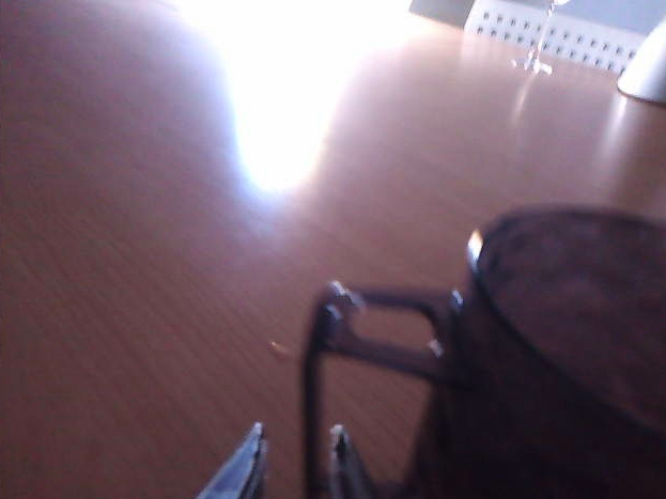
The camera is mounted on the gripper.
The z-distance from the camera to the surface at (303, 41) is 768 mm.
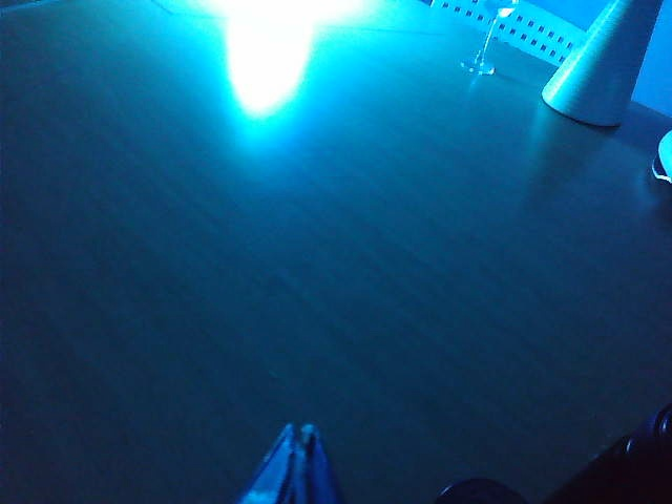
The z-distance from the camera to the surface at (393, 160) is 737 mm.
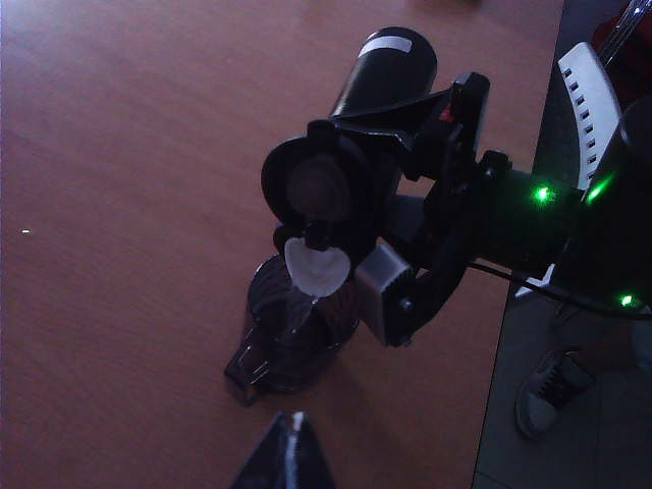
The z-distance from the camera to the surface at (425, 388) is 402 mm.
